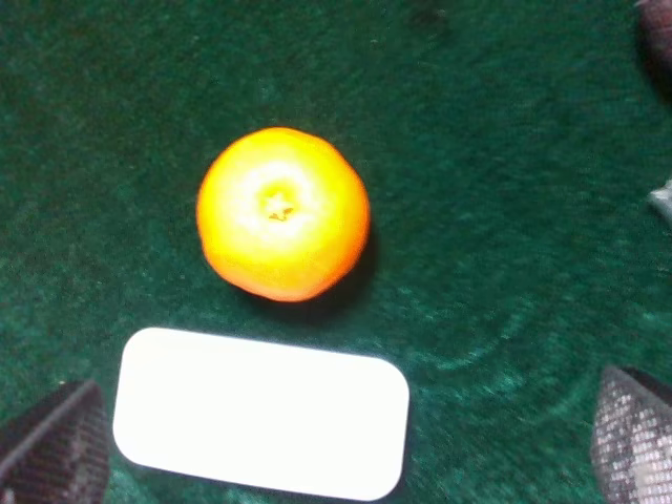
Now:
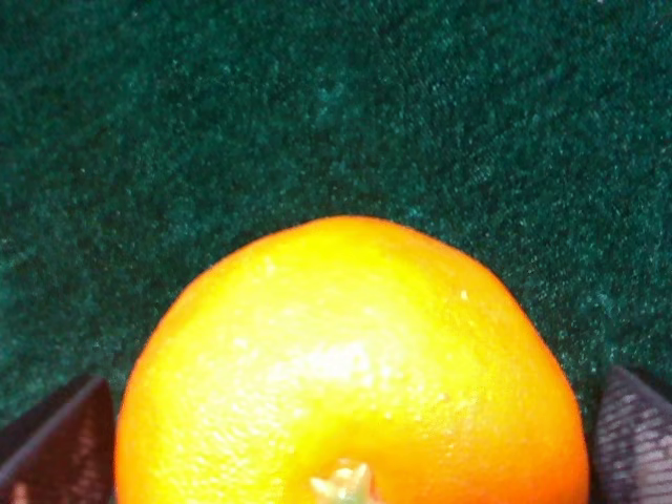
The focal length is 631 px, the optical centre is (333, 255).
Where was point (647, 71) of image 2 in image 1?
[398, 68]
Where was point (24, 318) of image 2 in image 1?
[142, 197]
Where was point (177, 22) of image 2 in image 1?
[200, 63]
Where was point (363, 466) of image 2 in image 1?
[278, 193]
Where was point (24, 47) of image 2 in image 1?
[133, 80]
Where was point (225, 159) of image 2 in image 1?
[224, 120]
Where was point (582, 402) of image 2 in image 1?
[384, 208]
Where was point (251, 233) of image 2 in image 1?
hidden
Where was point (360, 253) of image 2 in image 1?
[275, 134]
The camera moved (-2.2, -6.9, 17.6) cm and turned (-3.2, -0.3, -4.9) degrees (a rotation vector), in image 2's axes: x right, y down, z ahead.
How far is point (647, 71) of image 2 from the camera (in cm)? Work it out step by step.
Match in image 1: (398, 68)
Lens distortion: small
With the camera's turn undone = (398, 68) rotated by (3.2, 0.3, 4.9) degrees = (420, 35)
Disparity in x = 420 - 647 = -227 px
Pixels from centre = 420 - 333 = 87 px
Depth = (focal length × move right - pixels from centre × move ahead) / disparity = (631 × (-2.2) - 87 × 17.6) / (-227) = (-1388.2 - 1531.2) / (-227) = -2919.4 / (-227) = 12.9 cm
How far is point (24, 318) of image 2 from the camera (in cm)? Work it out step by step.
Match in image 1: (142, 197)
Lens distortion: small
With the camera's turn undone = (142, 197) rotated by (3.2, 0.3, 4.9) degrees = (151, 145)
Disparity in y = 145 - 318 = -173 px
Pixels from centre = 145 - 255 = -110 px
Depth = (focal length × move down - pixels from centre × move ahead) / disparity = (631 × (-6.9) - (-110) × 17.6) / (-173) = (-4353.9 - (-1936)) / (-173) = -2417.9 / (-173) = 14.0 cm
